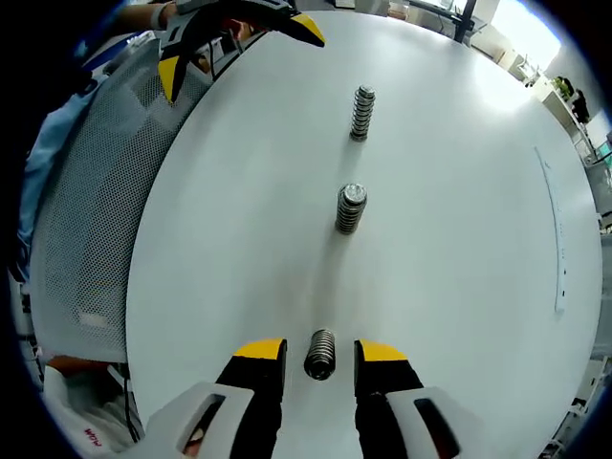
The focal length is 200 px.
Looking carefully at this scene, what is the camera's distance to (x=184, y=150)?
18.4 cm

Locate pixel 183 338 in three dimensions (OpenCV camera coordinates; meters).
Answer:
(-0.122, 0.086, 0.144)

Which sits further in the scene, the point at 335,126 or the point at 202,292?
the point at 335,126

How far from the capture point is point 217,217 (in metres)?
0.16

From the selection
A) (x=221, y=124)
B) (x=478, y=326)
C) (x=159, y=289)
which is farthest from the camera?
(x=221, y=124)

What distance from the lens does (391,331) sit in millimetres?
138

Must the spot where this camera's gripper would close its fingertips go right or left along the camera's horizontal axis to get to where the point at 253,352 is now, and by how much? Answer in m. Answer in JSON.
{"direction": "left", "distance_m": 0.034}

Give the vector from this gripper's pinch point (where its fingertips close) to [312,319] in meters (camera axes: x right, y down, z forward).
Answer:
(-0.006, -0.006, 0.018)

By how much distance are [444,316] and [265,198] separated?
180mm

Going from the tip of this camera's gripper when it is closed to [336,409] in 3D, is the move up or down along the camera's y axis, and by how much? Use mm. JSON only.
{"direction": "down", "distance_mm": 74}

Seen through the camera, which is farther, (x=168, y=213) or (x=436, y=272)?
(x=168, y=213)

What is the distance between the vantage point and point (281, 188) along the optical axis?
0.17 meters

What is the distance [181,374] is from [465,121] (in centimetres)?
43.8

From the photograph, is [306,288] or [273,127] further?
[273,127]

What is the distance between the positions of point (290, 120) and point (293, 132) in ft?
0.06

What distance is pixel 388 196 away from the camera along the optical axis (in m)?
0.16

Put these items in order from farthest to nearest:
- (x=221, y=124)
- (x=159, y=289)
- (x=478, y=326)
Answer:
(x=221, y=124)
(x=159, y=289)
(x=478, y=326)

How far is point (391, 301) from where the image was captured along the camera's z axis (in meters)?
0.14

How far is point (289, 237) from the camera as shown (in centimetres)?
15.6

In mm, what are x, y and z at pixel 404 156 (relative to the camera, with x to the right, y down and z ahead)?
(85, -83, 165)

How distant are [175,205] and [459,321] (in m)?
0.29

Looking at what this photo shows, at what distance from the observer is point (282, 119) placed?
0.18m

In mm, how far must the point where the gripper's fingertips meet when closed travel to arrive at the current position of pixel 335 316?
23

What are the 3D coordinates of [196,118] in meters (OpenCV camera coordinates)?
(-0.156, -0.166, 0.194)

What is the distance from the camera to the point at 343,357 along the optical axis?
0.14 m

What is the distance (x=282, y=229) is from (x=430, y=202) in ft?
0.43

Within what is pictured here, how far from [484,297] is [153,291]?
322 mm
